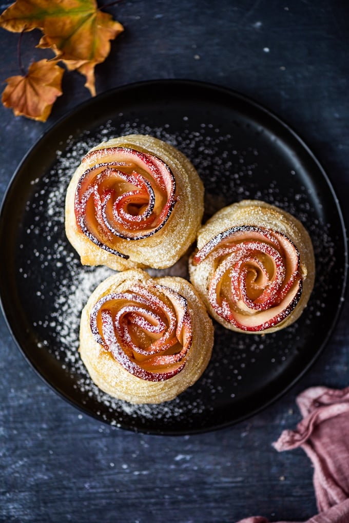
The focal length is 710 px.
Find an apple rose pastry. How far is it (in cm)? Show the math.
Location: (133, 204)
Endpoints: (70, 240), (195, 170)
Size in the image = sqrt((195 - 70)**2 + (240 - 170)**2) = 143 px
True size ~ 8.0 cm
Depth = focal length * true size / size in the image = 710 * 8.0 / 143 = 39.7 cm
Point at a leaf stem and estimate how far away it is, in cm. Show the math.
Location: (19, 53)
Endpoints: (23, 27), (23, 76)
Size in the image = 76 - 27 = 49 px
True size ~ 3.2 cm
Depth = focal length * true size / size in the image = 710 * 3.2 / 49 = 46.4 cm
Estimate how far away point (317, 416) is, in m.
0.464
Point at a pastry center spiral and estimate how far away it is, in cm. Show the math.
Location: (122, 196)
Endpoints: (84, 234), (160, 159)
Size in the image = sqrt((160 - 84)**2 + (234 - 159)**2) = 107 px
True size ~ 5.8 cm
Depth = focal length * true size / size in the image = 710 * 5.8 / 107 = 38.5 cm
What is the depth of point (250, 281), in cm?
40.3
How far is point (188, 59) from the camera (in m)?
0.471
